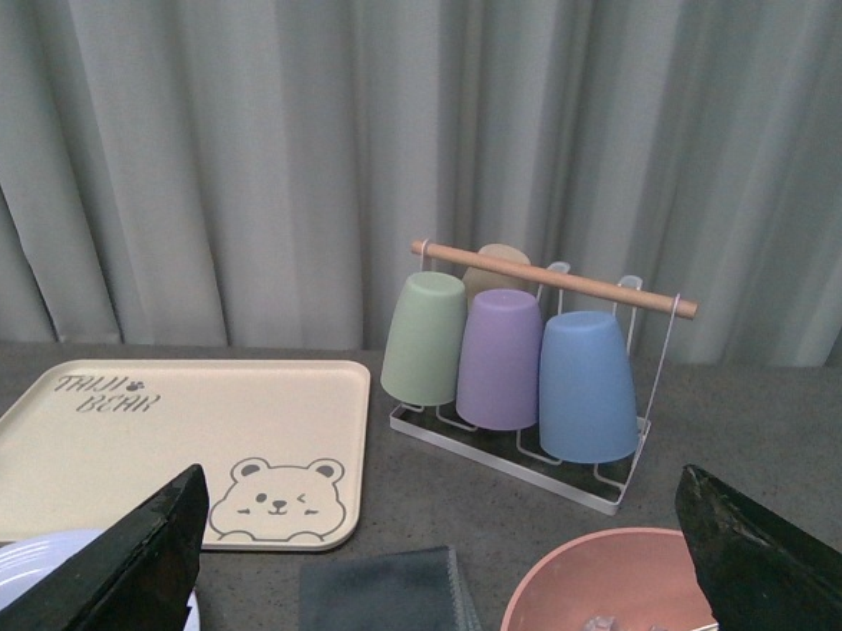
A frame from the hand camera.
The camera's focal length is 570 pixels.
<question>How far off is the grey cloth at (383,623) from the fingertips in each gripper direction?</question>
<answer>Left: 8 mm, down: 278 mm and forward: 162 mm</answer>
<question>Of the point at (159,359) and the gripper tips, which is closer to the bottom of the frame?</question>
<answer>The gripper tips</answer>
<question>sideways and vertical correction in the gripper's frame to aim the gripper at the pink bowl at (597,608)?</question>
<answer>Right: 122 mm and down: 240 mm</answer>
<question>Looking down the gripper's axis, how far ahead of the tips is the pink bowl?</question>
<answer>145 mm</answer>
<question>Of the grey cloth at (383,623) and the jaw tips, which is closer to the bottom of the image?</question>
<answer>The grey cloth at (383,623)</answer>
